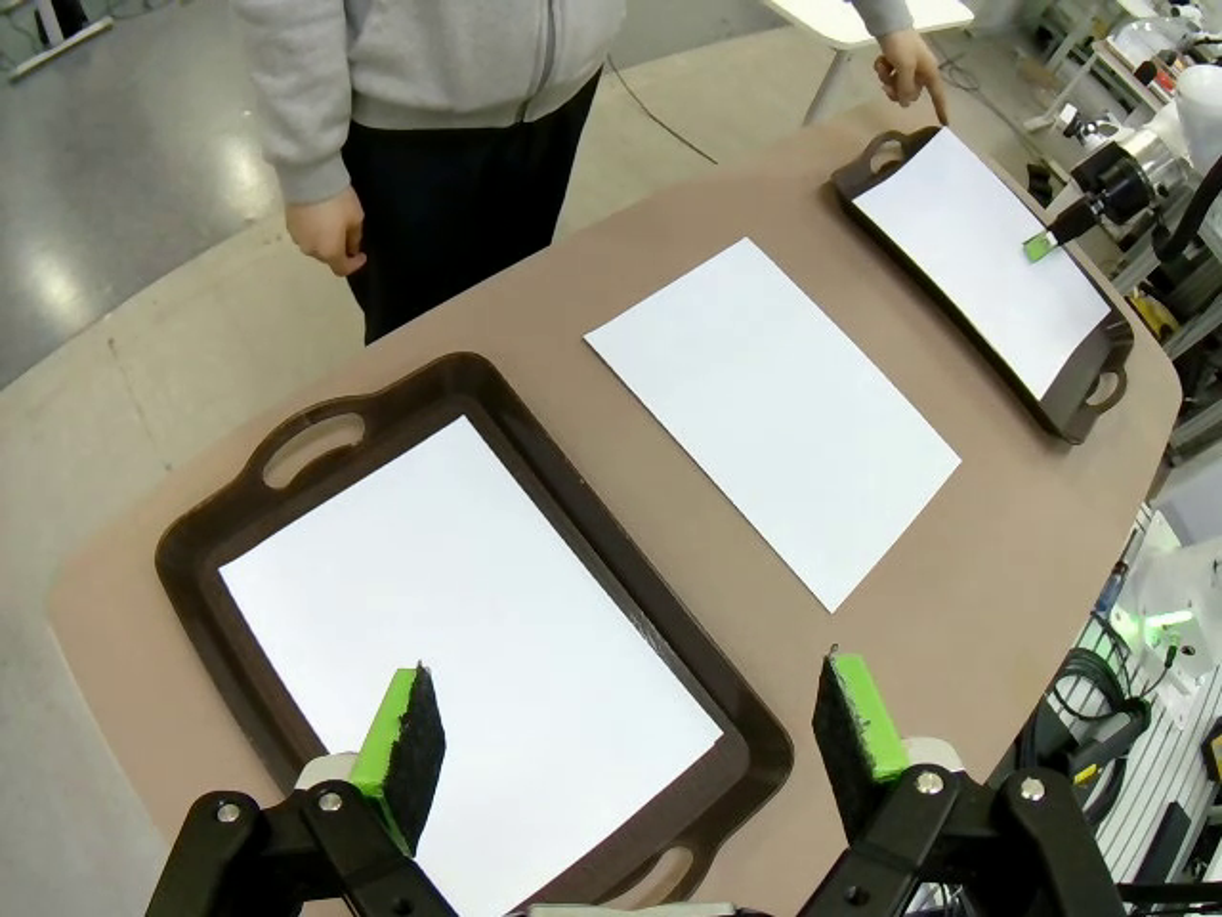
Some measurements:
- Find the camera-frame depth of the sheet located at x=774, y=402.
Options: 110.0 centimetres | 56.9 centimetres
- 56.9 centimetres
